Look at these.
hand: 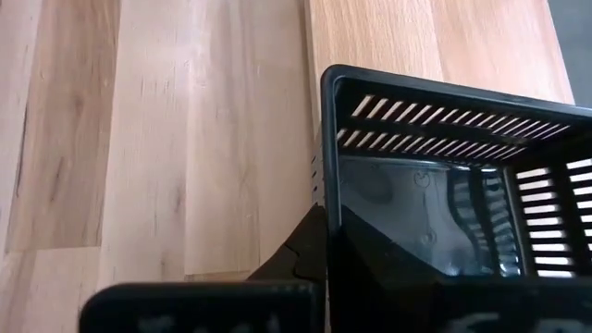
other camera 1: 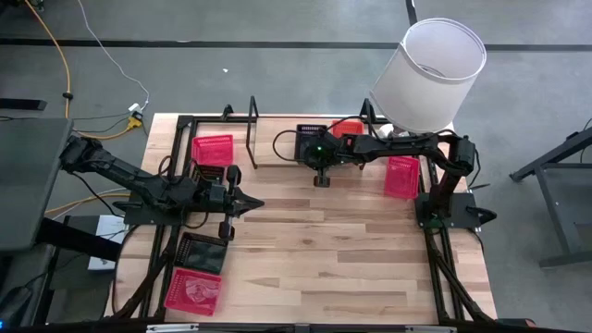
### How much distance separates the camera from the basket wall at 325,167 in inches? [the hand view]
3.9

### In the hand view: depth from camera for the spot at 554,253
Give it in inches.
7.1

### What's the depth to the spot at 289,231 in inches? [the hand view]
7.2

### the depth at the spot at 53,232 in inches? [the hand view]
6.1

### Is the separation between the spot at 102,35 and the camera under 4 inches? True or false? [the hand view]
False.

